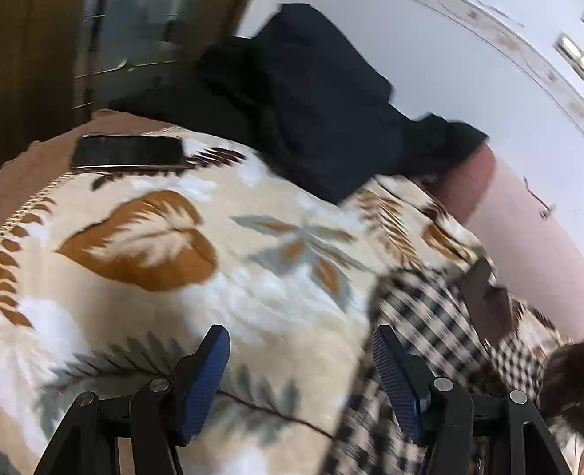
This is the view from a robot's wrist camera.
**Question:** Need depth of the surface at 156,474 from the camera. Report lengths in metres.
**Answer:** 0.037 m

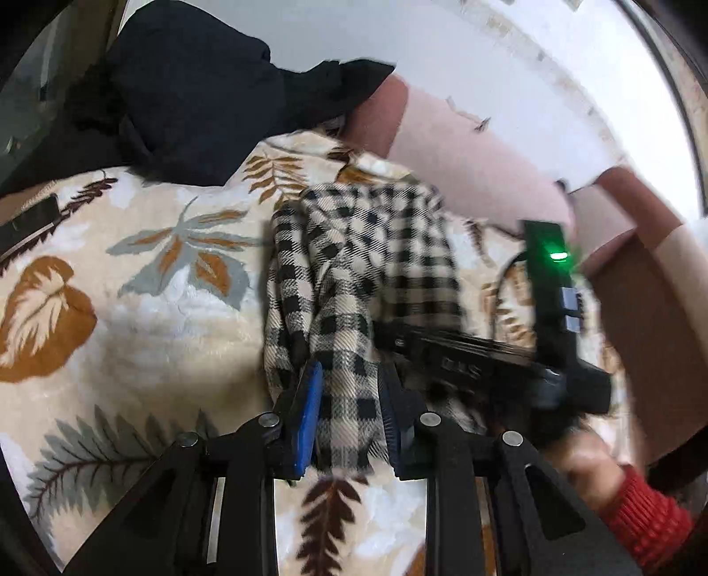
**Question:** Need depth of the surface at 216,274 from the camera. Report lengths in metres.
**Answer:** 0.203 m

